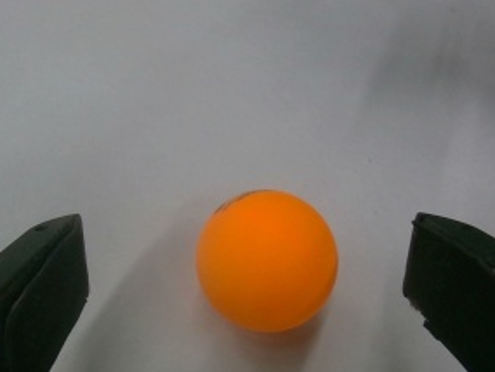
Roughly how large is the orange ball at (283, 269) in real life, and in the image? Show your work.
Actual size ≈ 3.8 cm
Opposite edges: (203, 229), (329, 292)
Size in the image = √((329 - 203)² + (292 - 229)²) = 141 px
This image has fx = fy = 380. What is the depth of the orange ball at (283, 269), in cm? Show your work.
Distance from the camera = focal length · actual size / size in the image = 380 · 3.8 / 141 = 10.2 cm
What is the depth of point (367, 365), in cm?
11.7
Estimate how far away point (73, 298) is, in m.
0.085
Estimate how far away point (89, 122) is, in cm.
16.3
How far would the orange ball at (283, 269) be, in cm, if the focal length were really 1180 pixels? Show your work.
Distance from the camera = focal length · actual size / size in the image = 1180 · 3.8 / 141 = 31.8 cm
